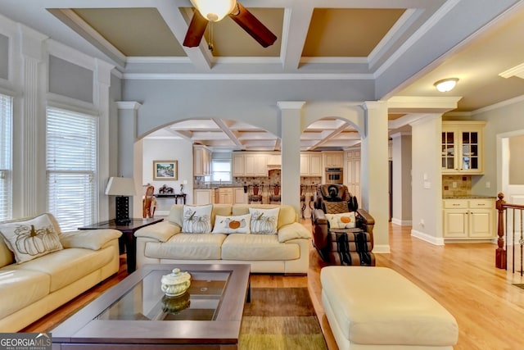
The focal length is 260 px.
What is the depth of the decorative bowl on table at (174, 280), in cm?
192.2
